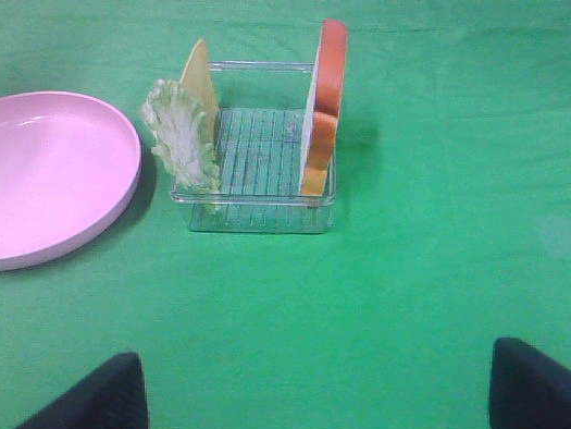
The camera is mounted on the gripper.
### Camera-to-crinkled pale-green lettuce leaf range?
A) 916 mm
B) 1970 mm
C) 426 mm
C

### do i go right to grab the crinkled pale-green lettuce leaf?
A) Yes
B) No
B

### In the wrist cam view, is the crinkled pale-green lettuce leaf up or down from where the gripper points, and by how much?
12 mm up

